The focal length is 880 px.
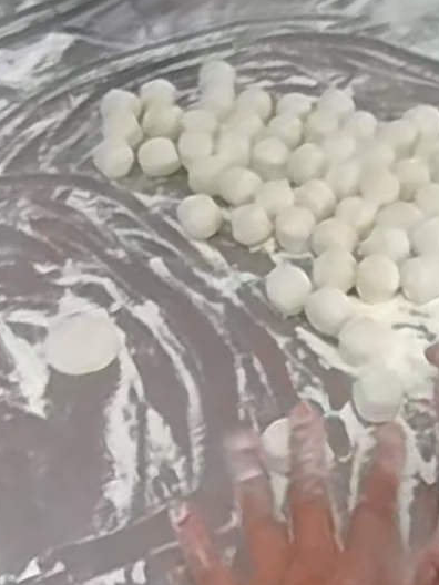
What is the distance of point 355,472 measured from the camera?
450mm

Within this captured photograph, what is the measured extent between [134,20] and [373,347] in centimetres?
37.3

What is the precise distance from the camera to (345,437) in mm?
464

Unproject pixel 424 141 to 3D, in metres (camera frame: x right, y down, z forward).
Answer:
(0.137, -0.101, 0.587)

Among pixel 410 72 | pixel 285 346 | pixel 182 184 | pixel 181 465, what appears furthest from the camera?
pixel 410 72

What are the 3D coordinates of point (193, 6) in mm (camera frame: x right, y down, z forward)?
(-20, -232, 723)

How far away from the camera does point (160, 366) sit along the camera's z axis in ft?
1.645

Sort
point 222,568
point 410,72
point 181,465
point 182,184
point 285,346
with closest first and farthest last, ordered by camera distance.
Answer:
point 222,568 < point 181,465 < point 285,346 < point 182,184 < point 410,72

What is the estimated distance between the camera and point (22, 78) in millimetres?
684

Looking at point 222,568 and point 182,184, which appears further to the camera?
point 182,184

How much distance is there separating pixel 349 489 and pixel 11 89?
403 millimetres

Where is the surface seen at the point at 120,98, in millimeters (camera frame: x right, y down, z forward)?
(-68, -134, 617)

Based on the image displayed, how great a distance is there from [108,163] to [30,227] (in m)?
0.068

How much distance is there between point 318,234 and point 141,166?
13.7 centimetres

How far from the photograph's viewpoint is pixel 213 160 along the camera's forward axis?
58.4 cm

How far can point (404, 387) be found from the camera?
47.6cm

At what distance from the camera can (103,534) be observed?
43.7 centimetres

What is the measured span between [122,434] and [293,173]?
0.213m

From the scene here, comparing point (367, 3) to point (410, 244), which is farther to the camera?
point (367, 3)

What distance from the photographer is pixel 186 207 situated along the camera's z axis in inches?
21.99

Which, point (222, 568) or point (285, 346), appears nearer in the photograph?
point (222, 568)

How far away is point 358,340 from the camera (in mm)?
490

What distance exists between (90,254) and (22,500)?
171 millimetres
